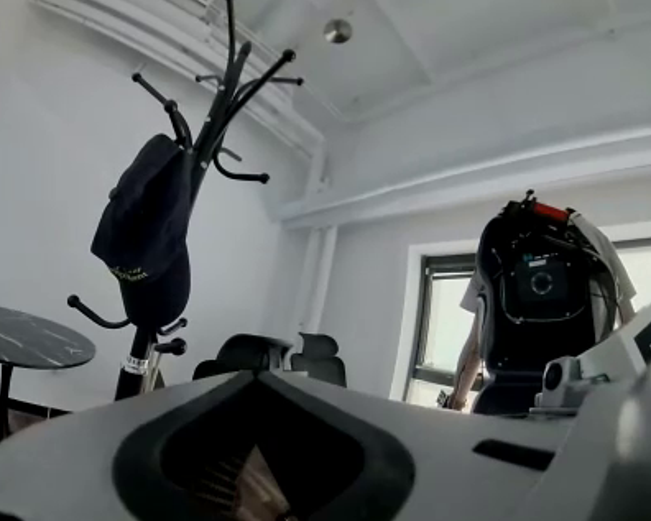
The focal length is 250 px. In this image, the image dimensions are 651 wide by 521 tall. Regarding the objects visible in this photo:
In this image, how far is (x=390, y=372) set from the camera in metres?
1.662

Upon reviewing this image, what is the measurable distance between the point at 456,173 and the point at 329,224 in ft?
3.267

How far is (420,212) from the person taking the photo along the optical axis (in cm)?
191.3

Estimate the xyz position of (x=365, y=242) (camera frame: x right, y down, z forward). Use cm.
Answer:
(32.8, -14.5, 207.0)

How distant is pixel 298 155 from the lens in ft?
7.642

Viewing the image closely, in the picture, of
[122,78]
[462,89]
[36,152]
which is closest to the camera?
[36,152]

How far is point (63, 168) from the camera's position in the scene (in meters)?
0.935

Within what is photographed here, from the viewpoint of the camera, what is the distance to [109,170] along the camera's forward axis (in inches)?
46.21

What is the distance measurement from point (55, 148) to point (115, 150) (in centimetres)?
42.1

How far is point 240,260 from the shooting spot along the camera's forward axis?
195.8cm

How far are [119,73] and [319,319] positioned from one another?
2.549m

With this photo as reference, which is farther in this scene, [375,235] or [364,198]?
[375,235]

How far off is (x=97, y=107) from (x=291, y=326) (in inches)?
89.49

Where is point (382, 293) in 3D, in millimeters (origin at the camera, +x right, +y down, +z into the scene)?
(418, 239, 1877)

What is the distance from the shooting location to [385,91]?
211.2 centimetres

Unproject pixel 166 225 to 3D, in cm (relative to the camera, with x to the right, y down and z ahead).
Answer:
(-18.9, -4.2, 25.7)

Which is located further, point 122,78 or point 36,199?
point 122,78

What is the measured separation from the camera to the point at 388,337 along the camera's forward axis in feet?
5.737

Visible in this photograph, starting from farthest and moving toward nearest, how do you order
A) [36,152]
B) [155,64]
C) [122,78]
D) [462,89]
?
[462,89] → [155,64] → [122,78] → [36,152]

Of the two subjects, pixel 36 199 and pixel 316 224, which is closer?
pixel 36 199

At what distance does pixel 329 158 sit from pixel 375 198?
0.943m

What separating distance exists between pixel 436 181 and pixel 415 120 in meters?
0.862

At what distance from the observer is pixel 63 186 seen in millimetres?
943
